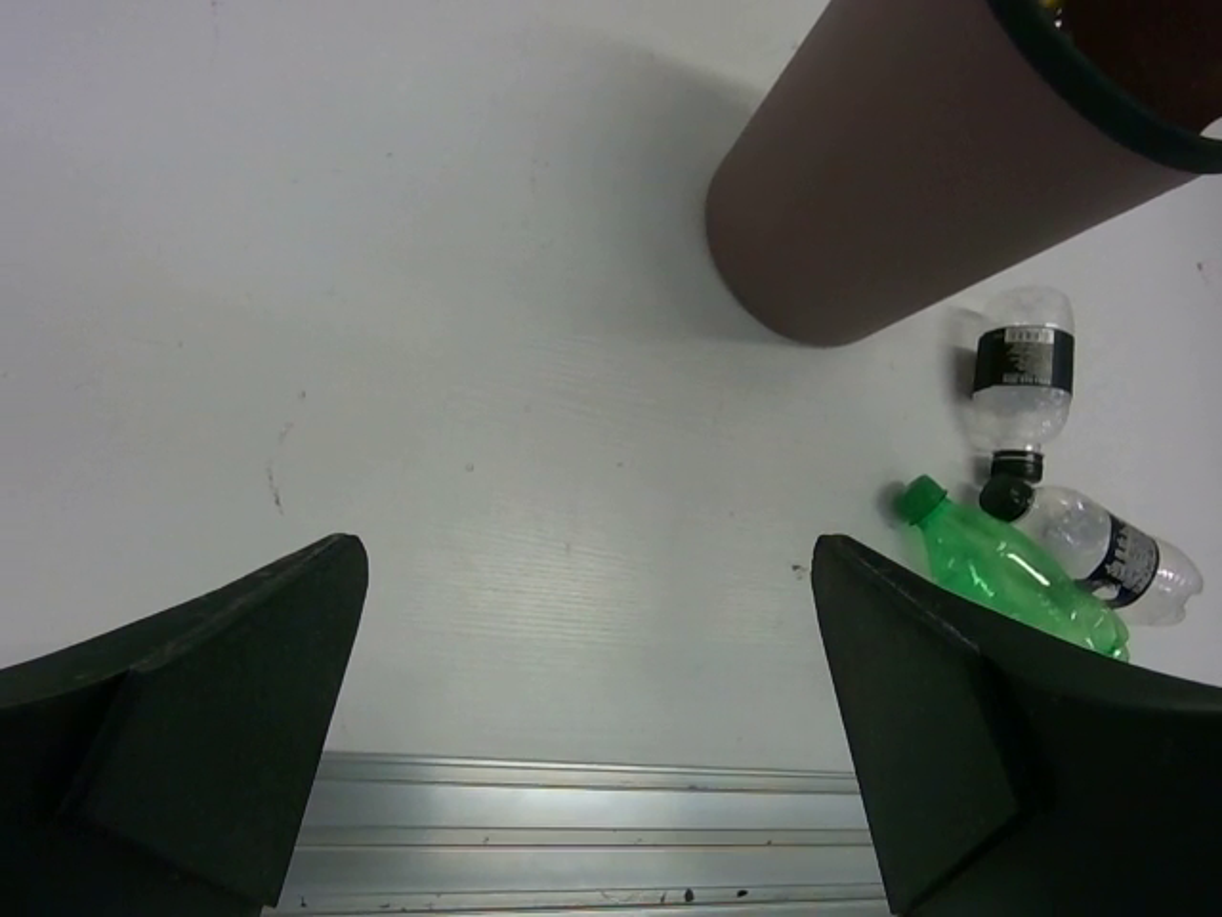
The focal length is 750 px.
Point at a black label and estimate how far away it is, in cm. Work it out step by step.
Pixel: (1020, 354)
Edges: (1024, 384), (1025, 326)
Apparent span = √((1025 − 1024)² + (384 − 326)²) = 58 px
True span ≈ 3.9 cm
Depth = focal length × true span / apparent span = 750 × 3.9 / 58 = 50.4 cm
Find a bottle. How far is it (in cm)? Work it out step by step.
Pixel: (1135, 572)
Edges: (1011, 477), (1184, 609)
Apparent span = √((1184 − 1011)² + (609 − 477)²) = 218 px
True span ≈ 14.6 cm
Depth = focal length × true span / apparent span = 750 × 14.6 / 218 = 50.2 cm
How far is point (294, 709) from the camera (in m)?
0.119
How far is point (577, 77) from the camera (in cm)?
47.8
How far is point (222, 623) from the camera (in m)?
0.098
